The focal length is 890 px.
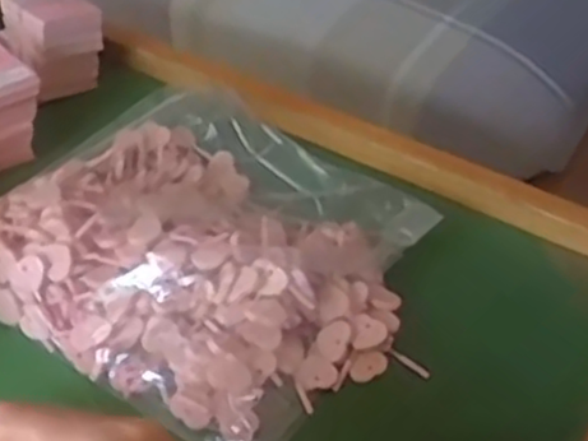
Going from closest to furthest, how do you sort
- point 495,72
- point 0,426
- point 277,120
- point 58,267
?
point 0,426 < point 58,267 < point 277,120 < point 495,72

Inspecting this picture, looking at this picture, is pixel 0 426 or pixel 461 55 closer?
pixel 0 426

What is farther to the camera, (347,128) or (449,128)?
(449,128)

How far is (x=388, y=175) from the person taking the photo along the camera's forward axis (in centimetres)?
59.5

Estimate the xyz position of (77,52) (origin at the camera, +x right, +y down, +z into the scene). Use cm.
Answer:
(-15.6, -12.1, 63.5)

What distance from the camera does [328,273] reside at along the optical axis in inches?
18.76

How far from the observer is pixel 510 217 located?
0.558 metres

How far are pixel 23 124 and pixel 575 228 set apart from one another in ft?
1.135

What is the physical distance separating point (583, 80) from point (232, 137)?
961 millimetres

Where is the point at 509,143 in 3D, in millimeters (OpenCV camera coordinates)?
(268, -96, 1125)

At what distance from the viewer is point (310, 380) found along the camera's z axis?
0.450m

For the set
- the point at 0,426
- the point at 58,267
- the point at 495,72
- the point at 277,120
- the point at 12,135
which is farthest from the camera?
the point at 495,72

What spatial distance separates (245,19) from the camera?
1.201m

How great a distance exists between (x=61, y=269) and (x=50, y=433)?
0.188 m

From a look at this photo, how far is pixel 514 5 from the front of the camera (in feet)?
4.491

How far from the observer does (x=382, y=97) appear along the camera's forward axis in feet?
3.785

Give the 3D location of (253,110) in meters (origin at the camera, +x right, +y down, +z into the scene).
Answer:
(-0.029, -0.079, 0.633)

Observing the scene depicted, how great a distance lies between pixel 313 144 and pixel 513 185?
140mm

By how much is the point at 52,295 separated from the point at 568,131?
782 millimetres

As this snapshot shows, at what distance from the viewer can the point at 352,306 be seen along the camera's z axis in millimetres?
466

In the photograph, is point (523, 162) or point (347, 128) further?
point (523, 162)

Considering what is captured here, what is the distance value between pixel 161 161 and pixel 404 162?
15.8 centimetres

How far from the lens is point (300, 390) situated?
0.446 m
